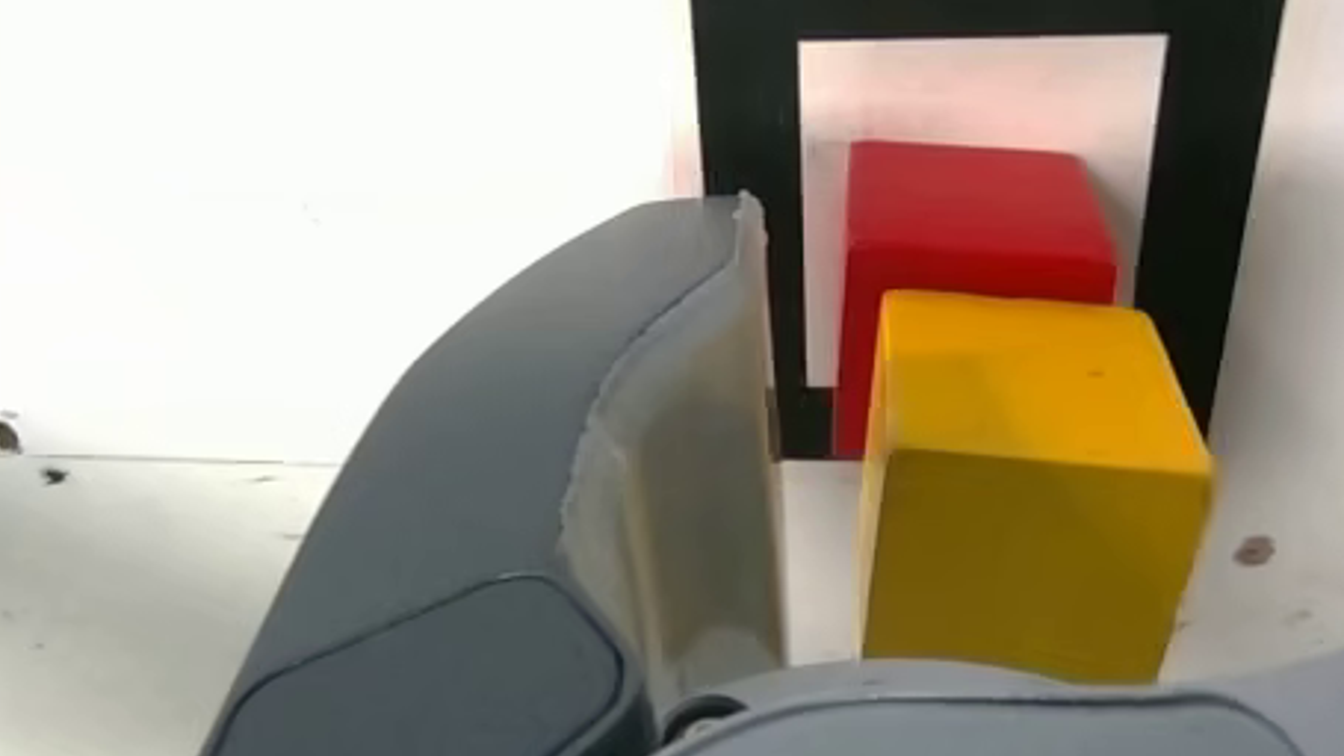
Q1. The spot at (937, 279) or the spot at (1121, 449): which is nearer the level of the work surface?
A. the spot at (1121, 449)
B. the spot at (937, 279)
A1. B

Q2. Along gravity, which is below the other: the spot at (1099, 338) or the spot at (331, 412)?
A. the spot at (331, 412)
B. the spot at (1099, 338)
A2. A

